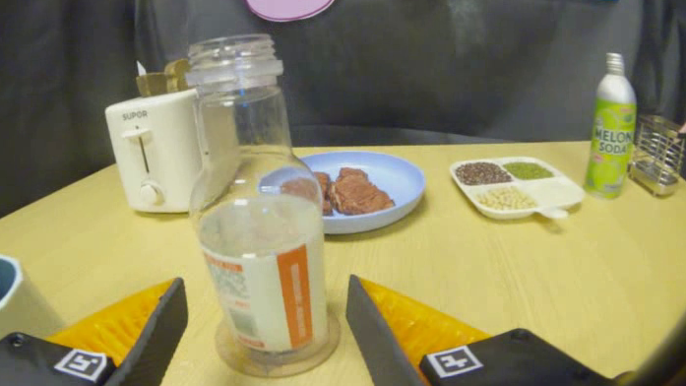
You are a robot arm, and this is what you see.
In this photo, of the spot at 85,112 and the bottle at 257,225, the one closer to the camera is the bottle at 257,225.
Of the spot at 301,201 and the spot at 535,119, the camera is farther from the spot at 535,119.
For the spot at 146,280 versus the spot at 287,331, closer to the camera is the spot at 287,331.
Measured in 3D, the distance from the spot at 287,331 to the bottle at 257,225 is 0.077 m.
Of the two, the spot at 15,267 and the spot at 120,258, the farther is the spot at 120,258.
